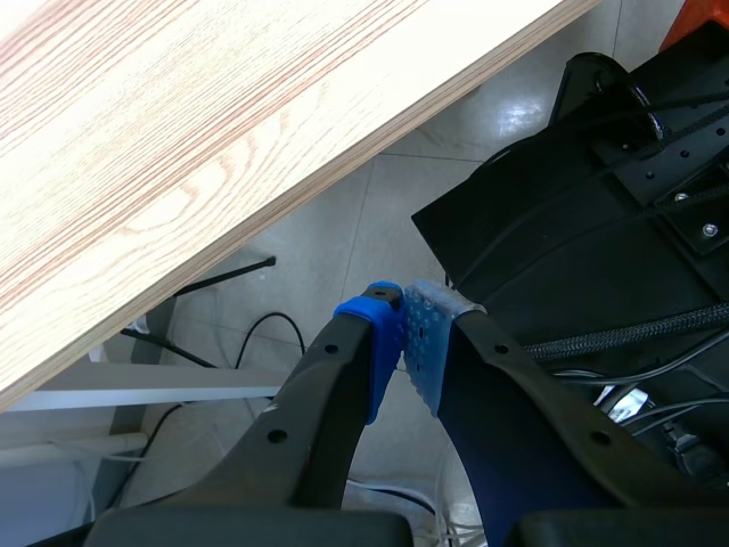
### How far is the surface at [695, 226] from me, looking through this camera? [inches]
13.2

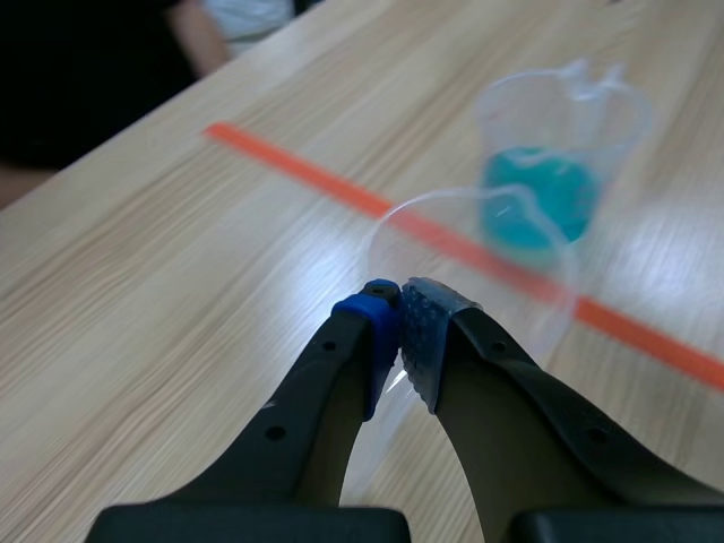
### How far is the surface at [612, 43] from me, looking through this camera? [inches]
18.2

